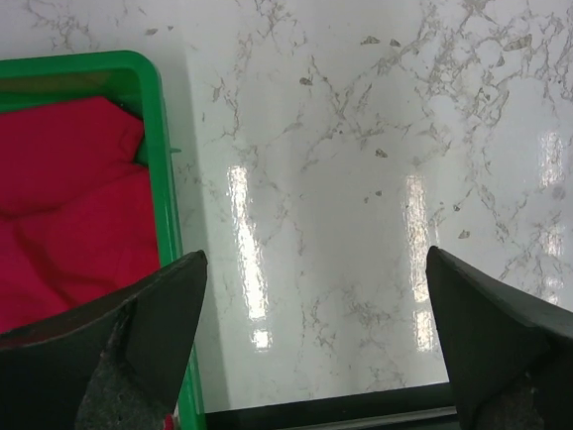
(1) Determine whether the green tray at pixel (125, 77) must move left or right to become horizontally centred in the image.
Solution: Right
(2) Image-space vertical direction needed to move the red cloth at pixel (76, 239) onto the green tray at pixel (125, 77): up or down?
Solution: Up
(3) If we drive the gripper forward 4 cm, do the fingertips stop short of the point where they'd be even with the red cloth at pixel (76, 239)?
Solution: Yes
(4) Gripper stays still; the red cloth at pixel (76, 239) moves. Left or right in the image to align?
Solution: Right
